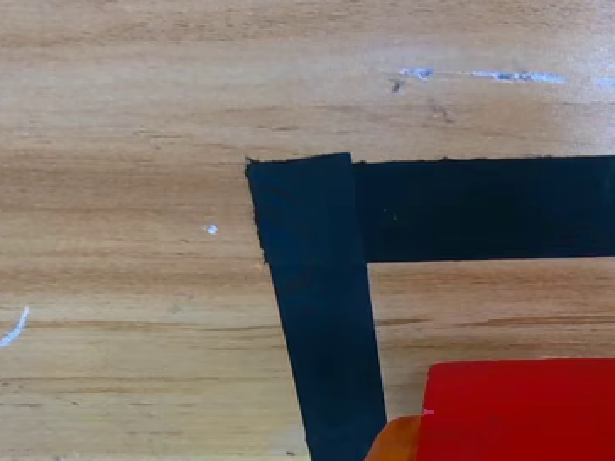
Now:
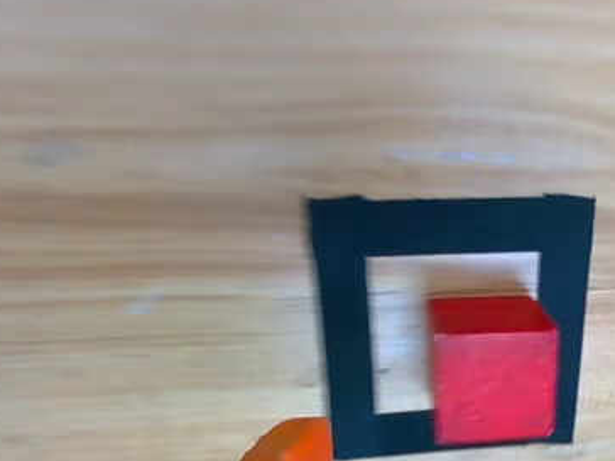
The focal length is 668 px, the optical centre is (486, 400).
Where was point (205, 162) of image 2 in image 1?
[68, 98]
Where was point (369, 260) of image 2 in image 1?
[371, 269]
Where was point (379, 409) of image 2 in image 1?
out of view
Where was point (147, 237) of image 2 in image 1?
[1, 229]
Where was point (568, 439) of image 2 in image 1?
out of view
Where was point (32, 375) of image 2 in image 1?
out of view
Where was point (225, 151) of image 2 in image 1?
[99, 75]
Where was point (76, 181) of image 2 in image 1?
out of view
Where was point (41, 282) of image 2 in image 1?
out of view
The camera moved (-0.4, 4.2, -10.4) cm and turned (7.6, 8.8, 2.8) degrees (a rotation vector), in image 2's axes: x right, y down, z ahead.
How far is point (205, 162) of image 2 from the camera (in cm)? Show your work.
Match in image 1: (68, 98)
Lens distortion: too large to triangulate
Depth ≈ 21.5 cm
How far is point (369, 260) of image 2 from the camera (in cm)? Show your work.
Match in image 1: (371, 269)
Lens distortion: small
Without the rotation = (371, 269) rotated by (-7.6, -8.8, -2.8) degrees = (260, 364)
Disparity in x = 260 − 369 = -109 px
Pixels from centre = 260 − 486 = -226 px
Depth = (focal length × move right − pixels from centre × move ahead) ÷ disparity = (668 × (-0.4) − (-226) × (-10.4)) ÷ (-109) = (-267.2 − 2350.4) ÷ (-109) = -2617.6 ÷ (-109) = 24.0 cm
